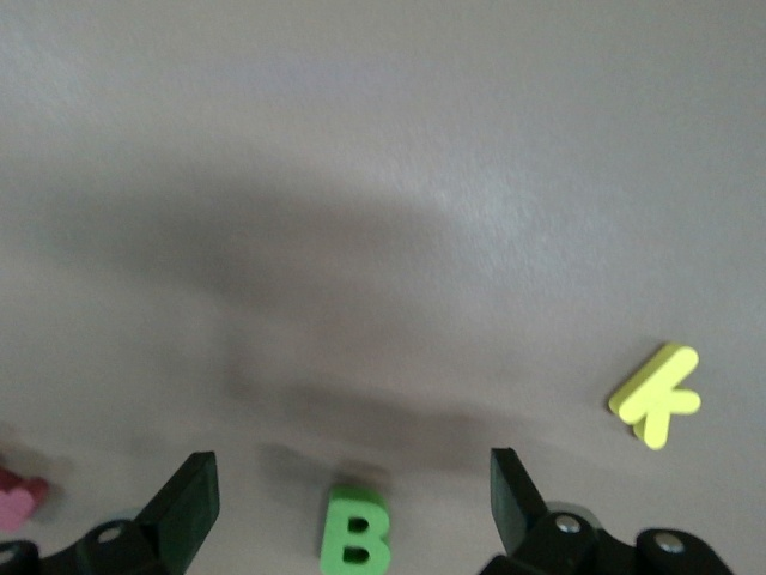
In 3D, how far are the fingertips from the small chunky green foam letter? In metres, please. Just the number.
0.030
